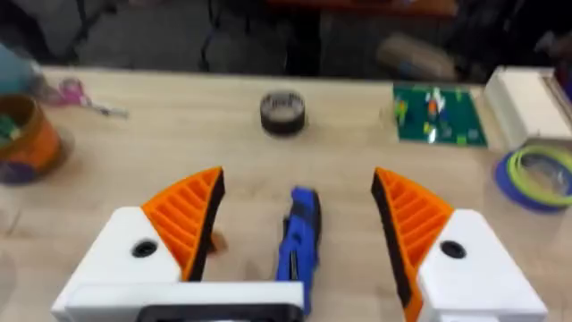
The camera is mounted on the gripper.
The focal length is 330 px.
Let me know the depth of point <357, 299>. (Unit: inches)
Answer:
17.3 inches
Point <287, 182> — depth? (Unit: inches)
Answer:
21.8 inches
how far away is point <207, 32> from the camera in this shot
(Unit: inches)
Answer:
100.2 inches
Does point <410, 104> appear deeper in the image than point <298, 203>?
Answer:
yes
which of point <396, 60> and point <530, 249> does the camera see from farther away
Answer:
point <396, 60>
